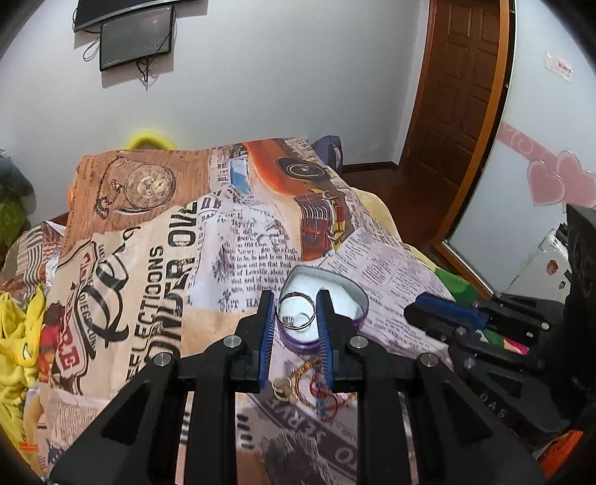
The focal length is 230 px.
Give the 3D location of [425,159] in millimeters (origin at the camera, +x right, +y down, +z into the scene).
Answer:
(1109, -716, 1709)

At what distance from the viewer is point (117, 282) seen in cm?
23.9

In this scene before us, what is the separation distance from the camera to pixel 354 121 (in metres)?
1.581

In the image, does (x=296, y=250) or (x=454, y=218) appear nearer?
(x=296, y=250)

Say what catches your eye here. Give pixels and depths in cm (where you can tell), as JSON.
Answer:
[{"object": "heart-shaped tin", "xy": [362, 298], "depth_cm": 24.6}, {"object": "wooden door", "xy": [463, 90], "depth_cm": 112.9}, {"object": "yellow cloth", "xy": [13, 336]}, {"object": "red-and-gold beaded bracelet", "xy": [327, 396]}, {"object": "large silver ring", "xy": [296, 310]}]

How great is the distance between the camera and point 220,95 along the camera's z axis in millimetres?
1051

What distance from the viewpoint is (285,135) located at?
1415mm

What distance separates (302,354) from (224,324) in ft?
0.298

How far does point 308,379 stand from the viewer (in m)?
0.199

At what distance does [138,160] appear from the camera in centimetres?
45.5

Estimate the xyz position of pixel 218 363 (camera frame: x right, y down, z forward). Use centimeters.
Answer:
(-2.6, 4.0, 6.6)

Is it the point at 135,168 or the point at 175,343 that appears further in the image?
the point at 135,168

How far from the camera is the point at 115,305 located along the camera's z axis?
0.216 metres

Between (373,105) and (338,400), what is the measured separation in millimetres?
1923

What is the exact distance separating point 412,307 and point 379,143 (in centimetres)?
205.2

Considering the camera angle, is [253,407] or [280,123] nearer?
[253,407]

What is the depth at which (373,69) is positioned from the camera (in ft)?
4.300

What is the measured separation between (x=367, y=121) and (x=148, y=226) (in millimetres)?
1820
